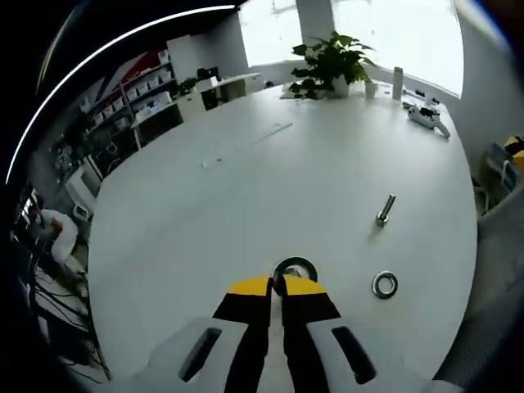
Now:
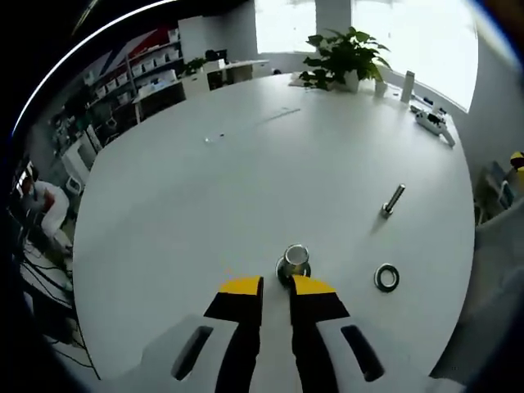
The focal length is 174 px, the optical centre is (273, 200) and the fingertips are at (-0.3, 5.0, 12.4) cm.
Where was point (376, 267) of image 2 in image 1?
[374, 275]
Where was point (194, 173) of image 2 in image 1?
[196, 199]
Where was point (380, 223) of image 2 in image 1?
[376, 232]
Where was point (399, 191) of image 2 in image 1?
[390, 201]
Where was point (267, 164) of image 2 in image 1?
[264, 185]
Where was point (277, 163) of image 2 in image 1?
[274, 182]
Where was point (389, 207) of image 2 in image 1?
[383, 216]
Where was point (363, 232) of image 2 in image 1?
[359, 242]
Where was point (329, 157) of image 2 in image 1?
[323, 170]
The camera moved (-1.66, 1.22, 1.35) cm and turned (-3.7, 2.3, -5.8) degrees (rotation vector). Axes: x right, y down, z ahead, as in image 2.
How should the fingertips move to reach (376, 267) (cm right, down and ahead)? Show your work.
In image 1: (374, 275)
Lens distortion: too large to triangulate
Depth ~ 17.0 cm
Right of the camera ~ 12.4 cm
Down from the camera ~ 8.0 cm
From the fingertips = (right, down, depth) - fingertips = (12.4, 8.0, 17.0) - (-0.3, 5.0, 12.4) = (12.7, 3.0, 4.6) cm
If I closed now, would that point be between the fingertips? no
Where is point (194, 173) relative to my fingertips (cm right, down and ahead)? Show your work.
In image 1: (196, 199)
Lens distortion: small
With the camera's turn undone = (196, 199) rotated by (3.7, -2.3, 5.8) degrees = (188, 179)
Disparity in x = 188 - 194 = -6 px, too small to triangulate
Depth ~ 29.6 cm
Right of the camera ~ -14.6 cm
Down from the camera ~ -5.0 cm
From the fingertips = (right, down, depth) - fingertips = (-14.6, -5.0, 29.6) - (-0.3, 5.0, 12.4) = (-14.3, -10.0, 17.2) cm
If I closed now, would that point be between the fingertips? no
